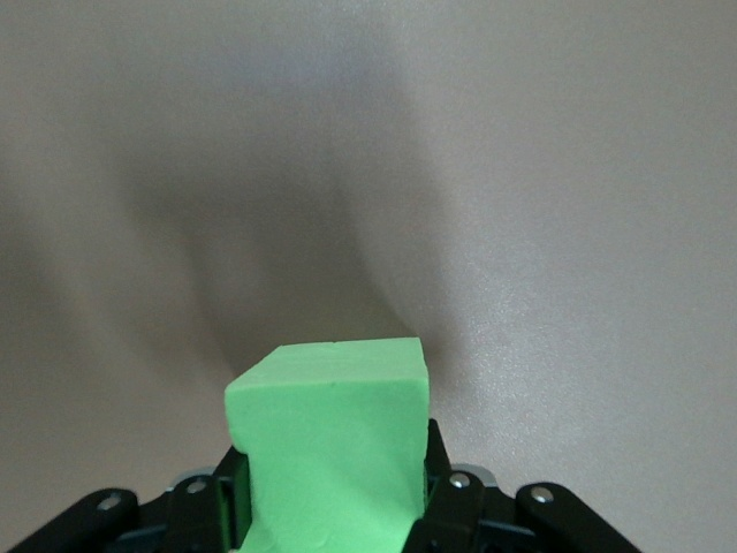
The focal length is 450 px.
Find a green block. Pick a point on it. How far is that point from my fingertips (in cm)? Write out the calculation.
Where the fingertips would meet: at (341, 440), depth: about 16.4 cm
Green block: at (328, 417), depth: about 12.2 cm
Ahead = object depth - fingertip depth = 12.2 - 16.4 = -4.2 cm
Right of the fingertips: about -0.1 cm
Down from the fingertips: about -2.2 cm
Straight-line distance = sqrt(ahead^2 + right^2 + down^2) = sqrt((-4.2)^2 + (-0.1)^2 + (-2.2)^2) = 4.7 cm
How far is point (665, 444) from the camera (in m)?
0.180
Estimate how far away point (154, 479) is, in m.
0.193
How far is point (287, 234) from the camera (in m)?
0.182
